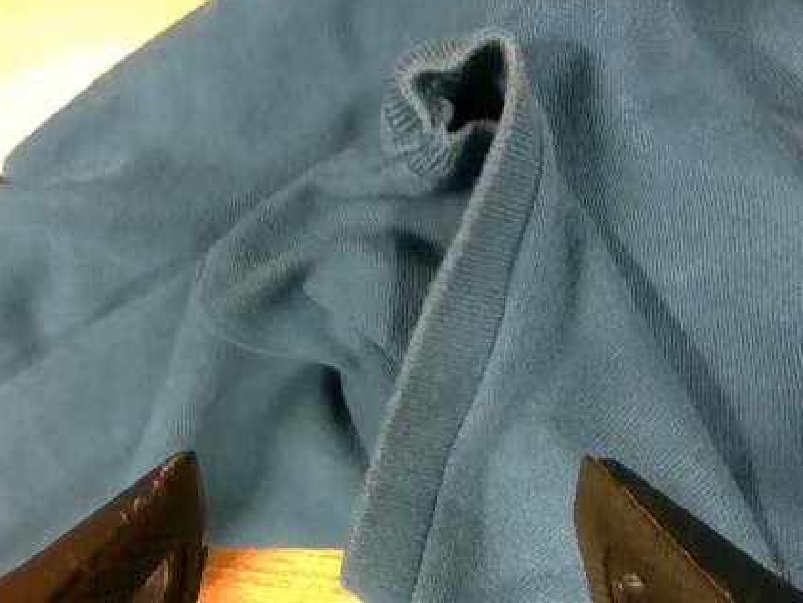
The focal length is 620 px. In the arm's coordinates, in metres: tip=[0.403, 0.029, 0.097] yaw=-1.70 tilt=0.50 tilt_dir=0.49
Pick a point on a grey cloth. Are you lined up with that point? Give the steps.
Grey cloth: at (521, 201)
Spot straight below the gripper: (485, 385)
Error right in the image ~ 0.009 m
Error up in the image ~ 0.048 m
Image right, in the arm's axes = (cos(yaw), sin(yaw)) = (cos(-1.70), sin(-1.70)) = (-0.129, -0.992)
Image up, in the arm's axes = (-sin(yaw), cos(yaw)) = (0.992, -0.129)
Move = error right * image right + error up * image up = 0.009 * (-0.129, -0.992) + 0.048 * (0.992, -0.129) = (0.046, -0.015) m
Goal = tip + move = (0.403, 0.029) + (0.046, -0.015) = (0.449, 0.014) m
Length of the move = sqrt(0.046**2 + (-0.015)**2) = 0.048 m
Lined up (within 0.02 m)? 0.048 >= 0.02, so no
